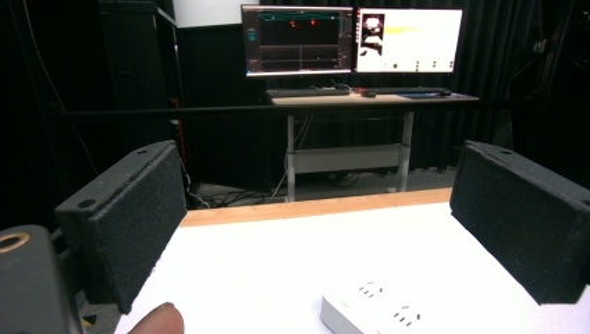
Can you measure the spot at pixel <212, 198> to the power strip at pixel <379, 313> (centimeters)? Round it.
Straight line: 215 cm.

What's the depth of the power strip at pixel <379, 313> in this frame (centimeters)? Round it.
It's roughly 28 cm from the lens.

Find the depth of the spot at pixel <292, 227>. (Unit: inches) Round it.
It's 19 in away.

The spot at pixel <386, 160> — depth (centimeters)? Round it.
It's about 205 cm away.

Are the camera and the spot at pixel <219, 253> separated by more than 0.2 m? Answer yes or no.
Yes

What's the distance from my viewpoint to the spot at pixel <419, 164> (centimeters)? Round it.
261 cm, roughly.

